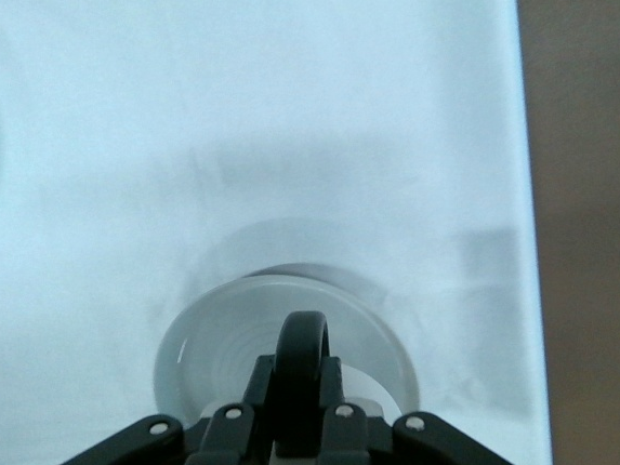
Prompt: How much distance separates the camera from the spot at (357, 92) (centimeters)? Tell me briefly.
Response: Somewhere near 24.8 cm.

Prompt: Please tell me the depth of the spot at (115, 306) as seen from the camera. Use centimeters. Tell me briefly.
Response: Around 30.8 cm.

Prompt: Of the two, the spot at (276, 363) and the spot at (172, 354), which is closest to the camera? Answer in a sentence.
Response: It looks like the spot at (276, 363) is nearer.

Prompt: How far from the spot at (115, 306) is the spot at (357, 92) (centimeters)? Answer in a sentence.
Response: I get 22.6 cm.

